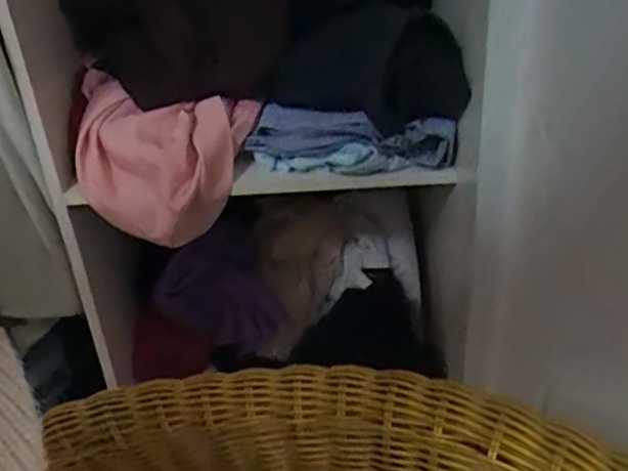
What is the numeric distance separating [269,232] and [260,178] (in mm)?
320

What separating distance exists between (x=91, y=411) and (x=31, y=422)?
15.8 cm

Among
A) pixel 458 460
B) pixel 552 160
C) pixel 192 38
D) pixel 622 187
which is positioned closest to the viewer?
pixel 458 460

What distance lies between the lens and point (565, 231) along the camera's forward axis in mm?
772

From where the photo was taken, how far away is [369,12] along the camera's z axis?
2.847 feet

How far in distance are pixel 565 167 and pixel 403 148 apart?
0.22m

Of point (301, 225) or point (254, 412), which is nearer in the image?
point (254, 412)

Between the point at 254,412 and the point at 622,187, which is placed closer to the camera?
the point at 254,412

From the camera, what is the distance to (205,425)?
45.7 centimetres

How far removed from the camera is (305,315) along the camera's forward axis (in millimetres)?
1243

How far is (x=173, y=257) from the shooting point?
1.13 metres

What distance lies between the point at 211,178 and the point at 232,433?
45.7cm

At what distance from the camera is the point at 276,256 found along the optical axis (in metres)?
1.25

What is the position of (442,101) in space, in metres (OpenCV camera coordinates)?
(0.168, -0.175, 0.881)

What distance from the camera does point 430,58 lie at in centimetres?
89.5

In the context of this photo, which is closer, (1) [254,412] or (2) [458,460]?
(2) [458,460]

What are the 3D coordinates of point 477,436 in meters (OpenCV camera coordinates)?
(0.095, 0.117, 0.390)

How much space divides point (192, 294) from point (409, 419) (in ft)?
2.53

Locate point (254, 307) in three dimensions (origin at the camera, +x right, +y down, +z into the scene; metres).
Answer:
(-0.099, 0.120, 1.114)

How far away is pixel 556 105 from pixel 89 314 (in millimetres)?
725

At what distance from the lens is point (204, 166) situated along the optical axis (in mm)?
856

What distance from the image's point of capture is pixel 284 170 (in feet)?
2.97

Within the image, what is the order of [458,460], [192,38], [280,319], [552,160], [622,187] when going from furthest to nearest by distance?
[280,319]
[192,38]
[552,160]
[622,187]
[458,460]
